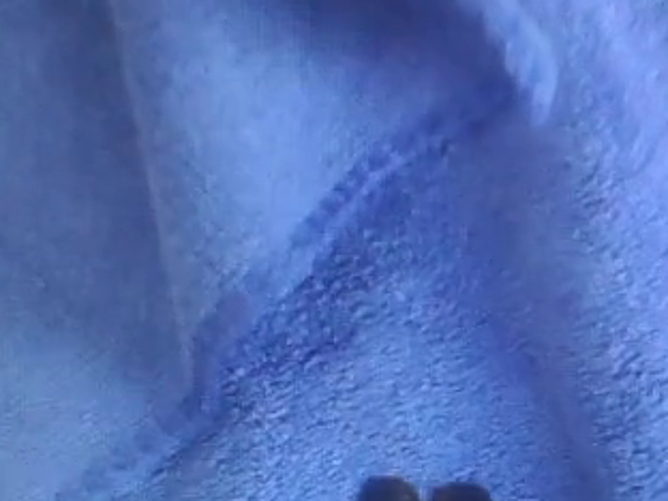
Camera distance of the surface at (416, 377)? Around 16.2 cm
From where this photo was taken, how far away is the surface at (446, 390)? Around 16.2 cm
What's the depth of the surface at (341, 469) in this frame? Around 16.5 cm
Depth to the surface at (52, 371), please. Around 17.3 cm
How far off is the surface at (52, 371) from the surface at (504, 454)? Around 7.3 cm
